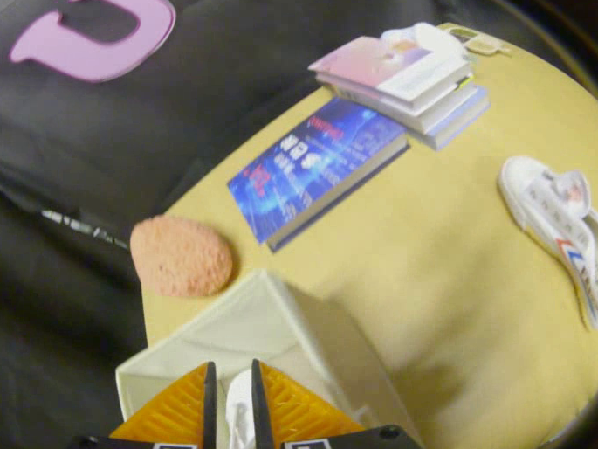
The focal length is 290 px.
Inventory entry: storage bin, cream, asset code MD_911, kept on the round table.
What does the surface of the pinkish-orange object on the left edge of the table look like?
It looks rough and bumpy, with small pits in it.

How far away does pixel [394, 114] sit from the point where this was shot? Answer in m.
Depth: 0.366 m.

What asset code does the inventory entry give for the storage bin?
The asset code given for the storage bin is MD_911.

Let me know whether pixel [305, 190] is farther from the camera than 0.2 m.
yes

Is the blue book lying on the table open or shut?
Shut, lying flat

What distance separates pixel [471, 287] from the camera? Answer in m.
Roughly 0.256 m from the viewpoint.

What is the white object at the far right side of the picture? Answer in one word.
Shoe

